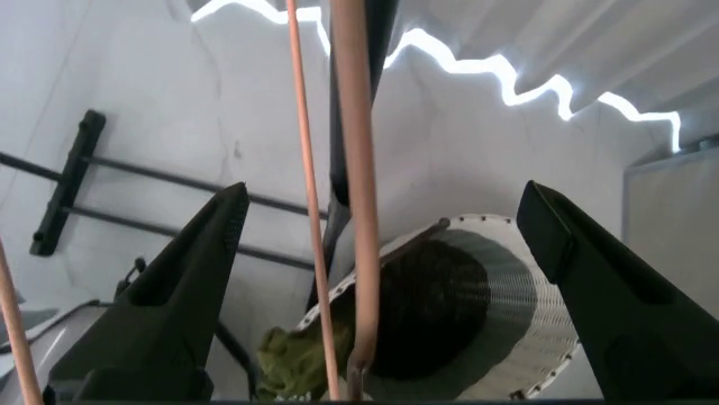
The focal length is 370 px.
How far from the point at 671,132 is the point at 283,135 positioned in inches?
50.66

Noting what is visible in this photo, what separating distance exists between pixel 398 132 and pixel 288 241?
1.523ft

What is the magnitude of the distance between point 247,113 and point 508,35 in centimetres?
78.2

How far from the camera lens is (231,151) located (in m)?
1.054

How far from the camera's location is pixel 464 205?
1.101 meters

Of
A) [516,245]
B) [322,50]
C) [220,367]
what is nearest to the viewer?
[516,245]

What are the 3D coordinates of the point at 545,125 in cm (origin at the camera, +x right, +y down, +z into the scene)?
(61.0, -24.4, 117.8)

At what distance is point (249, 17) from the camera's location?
3.695 ft

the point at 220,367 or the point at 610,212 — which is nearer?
the point at 220,367

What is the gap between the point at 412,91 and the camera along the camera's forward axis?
45.14 inches

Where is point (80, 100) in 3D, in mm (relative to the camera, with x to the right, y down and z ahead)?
(-801, -287, 1033)

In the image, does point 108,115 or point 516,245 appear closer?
point 516,245

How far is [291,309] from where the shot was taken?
998 millimetres

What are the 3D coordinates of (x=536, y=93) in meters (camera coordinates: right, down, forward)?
(0.586, -0.349, 1.188)

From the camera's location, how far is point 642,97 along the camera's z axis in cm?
111.4

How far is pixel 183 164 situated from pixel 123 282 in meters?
0.354

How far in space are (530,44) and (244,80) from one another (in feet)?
2.753

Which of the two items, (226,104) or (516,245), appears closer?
(516,245)

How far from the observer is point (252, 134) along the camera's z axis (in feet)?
3.507

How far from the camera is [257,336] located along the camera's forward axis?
0.975 metres

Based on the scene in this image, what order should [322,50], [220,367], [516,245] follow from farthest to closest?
1. [322,50]
2. [220,367]
3. [516,245]

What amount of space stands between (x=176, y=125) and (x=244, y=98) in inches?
8.22

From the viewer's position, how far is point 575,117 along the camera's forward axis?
1193mm
